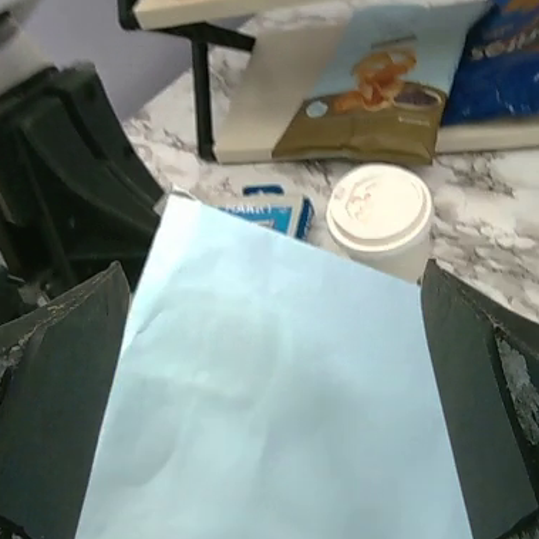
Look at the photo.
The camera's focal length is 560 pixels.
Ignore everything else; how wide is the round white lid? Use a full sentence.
In reality, the round white lid is 85 mm wide.
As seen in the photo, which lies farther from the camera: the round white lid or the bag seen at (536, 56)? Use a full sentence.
In terms of distance to the camera, between the round white lid and the bag seen at (536, 56) the larger belongs to the bag.
